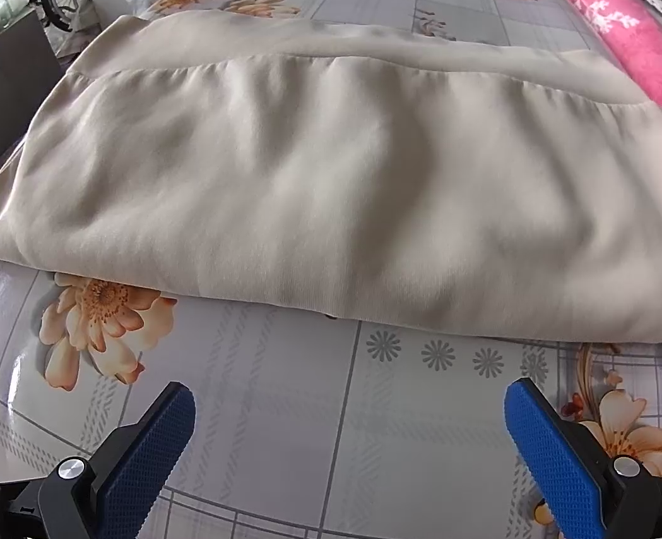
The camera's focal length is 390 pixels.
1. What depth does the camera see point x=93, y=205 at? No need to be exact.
The camera is 186 millimeters from point x=93, y=205.
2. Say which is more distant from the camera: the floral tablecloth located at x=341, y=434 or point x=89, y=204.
It's point x=89, y=204.
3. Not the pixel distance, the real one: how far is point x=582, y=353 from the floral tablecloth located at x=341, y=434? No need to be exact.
126 millimeters or so.
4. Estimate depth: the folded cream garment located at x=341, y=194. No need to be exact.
Estimated at 169 millimeters.
